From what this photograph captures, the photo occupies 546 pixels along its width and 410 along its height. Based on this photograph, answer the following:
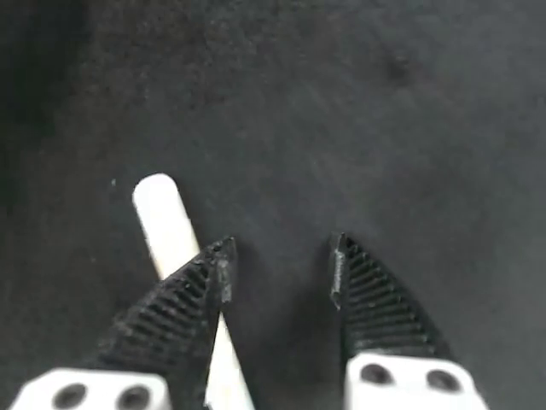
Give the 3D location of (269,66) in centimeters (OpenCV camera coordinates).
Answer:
(0.0, -4.1, 11.8)

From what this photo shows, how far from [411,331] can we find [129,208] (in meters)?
0.09

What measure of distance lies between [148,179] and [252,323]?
0.209 feet

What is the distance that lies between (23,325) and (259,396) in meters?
0.09

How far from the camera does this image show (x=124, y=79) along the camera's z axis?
4.54 inches

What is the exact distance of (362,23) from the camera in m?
0.12

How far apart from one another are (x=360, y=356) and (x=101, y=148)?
0.309 feet

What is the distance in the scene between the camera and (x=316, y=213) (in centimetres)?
13.3

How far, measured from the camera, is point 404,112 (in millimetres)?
126

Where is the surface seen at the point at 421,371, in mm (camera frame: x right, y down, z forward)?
(31, 34, 77)

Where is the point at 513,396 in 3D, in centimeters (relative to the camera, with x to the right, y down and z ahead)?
(10.3, 8.2, 16.2)

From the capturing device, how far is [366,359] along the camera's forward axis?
0.08 metres

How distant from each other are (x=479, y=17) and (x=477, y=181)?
2.08 inches

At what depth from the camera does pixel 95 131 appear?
118 mm

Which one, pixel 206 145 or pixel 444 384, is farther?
pixel 206 145

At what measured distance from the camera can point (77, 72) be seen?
11.4 centimetres

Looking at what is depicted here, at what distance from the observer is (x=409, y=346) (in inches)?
3.37

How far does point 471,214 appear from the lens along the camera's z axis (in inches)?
5.47

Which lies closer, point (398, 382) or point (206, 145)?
point (398, 382)

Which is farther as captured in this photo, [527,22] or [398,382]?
[527,22]

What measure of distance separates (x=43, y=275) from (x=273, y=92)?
0.10 m
